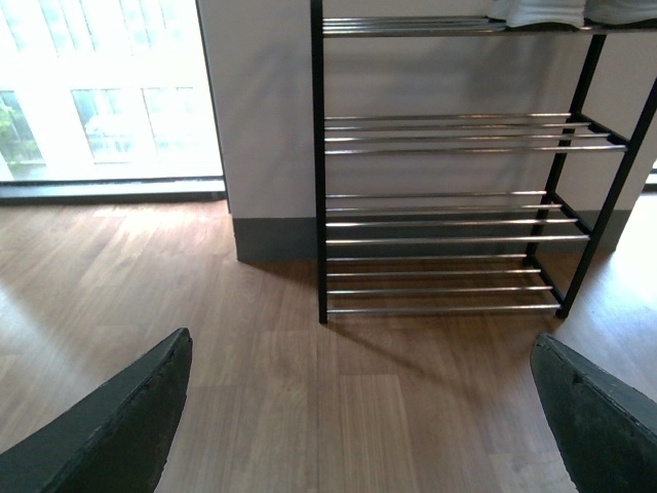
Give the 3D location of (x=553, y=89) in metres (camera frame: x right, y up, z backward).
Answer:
(0.447, 0.321, -0.804)

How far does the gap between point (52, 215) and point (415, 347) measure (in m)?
1.200

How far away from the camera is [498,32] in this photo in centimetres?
55.1

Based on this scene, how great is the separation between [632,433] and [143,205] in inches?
57.93

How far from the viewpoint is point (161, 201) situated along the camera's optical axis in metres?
1.400

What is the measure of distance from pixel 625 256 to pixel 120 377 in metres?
1.311

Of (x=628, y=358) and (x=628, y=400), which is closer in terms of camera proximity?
(x=628, y=400)

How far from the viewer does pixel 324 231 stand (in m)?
0.755

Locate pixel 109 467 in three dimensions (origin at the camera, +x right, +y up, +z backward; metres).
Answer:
(-0.037, -0.036, -0.068)

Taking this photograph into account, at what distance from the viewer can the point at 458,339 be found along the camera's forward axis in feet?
2.674

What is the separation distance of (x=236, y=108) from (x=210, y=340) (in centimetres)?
46.4

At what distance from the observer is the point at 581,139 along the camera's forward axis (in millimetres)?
755

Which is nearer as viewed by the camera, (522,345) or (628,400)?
(628,400)

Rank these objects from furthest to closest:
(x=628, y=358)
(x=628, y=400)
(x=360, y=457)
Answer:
(x=628, y=358)
(x=360, y=457)
(x=628, y=400)

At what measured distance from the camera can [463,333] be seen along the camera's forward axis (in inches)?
32.63

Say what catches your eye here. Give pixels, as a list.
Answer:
- shoe rack [452, 204]

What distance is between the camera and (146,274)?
3.319 feet

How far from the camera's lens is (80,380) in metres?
0.734
